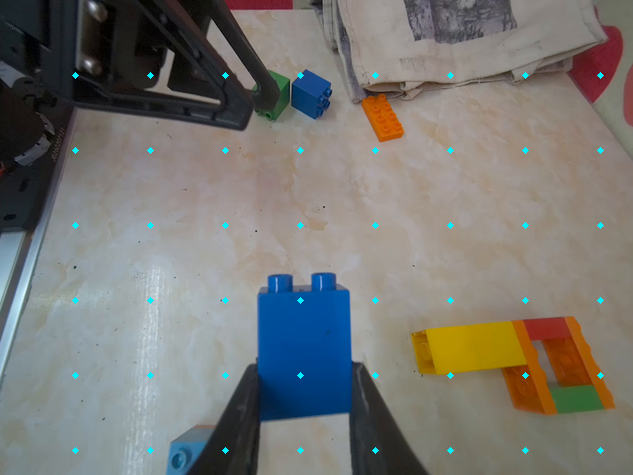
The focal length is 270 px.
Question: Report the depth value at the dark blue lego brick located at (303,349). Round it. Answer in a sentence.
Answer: The dark blue lego brick located at (303,349) appears at a camera distance of 4in.

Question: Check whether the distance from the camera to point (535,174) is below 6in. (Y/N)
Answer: N

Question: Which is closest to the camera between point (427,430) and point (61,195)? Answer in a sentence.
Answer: Out of point (427,430) and point (61,195), closest to the camera is point (427,430).

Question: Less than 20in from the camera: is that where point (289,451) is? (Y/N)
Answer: Y

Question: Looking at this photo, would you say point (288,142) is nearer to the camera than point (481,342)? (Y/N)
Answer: N

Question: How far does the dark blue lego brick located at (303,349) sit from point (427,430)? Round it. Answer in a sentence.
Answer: From point (427,430) to the dark blue lego brick located at (303,349) it is 8in.

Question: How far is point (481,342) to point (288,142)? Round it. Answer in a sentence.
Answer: As the crow flies, point (481,342) to point (288,142) is 11in.

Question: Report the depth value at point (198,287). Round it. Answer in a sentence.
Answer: The camera sees point (198,287) at a depth of 10in.

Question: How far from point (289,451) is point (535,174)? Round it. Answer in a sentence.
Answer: The actual distance between point (535,174) and point (289,451) is close to 16in.

